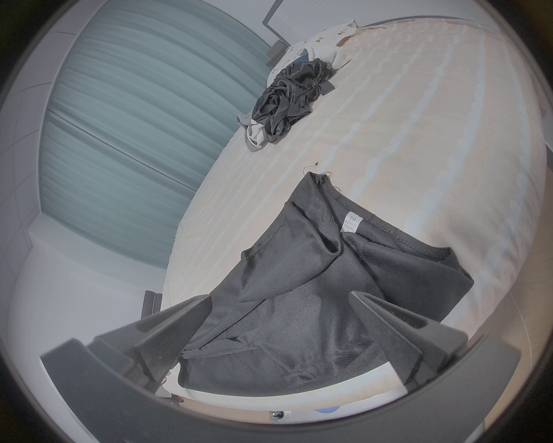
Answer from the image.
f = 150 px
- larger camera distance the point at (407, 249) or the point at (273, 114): the point at (273, 114)
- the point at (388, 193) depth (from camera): 13.2 cm
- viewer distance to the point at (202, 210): 73.6 cm
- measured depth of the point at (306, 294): 14.4 cm
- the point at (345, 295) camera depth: 11.6 cm
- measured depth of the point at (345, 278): 12.0 cm
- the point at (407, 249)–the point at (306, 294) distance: 10.5 cm
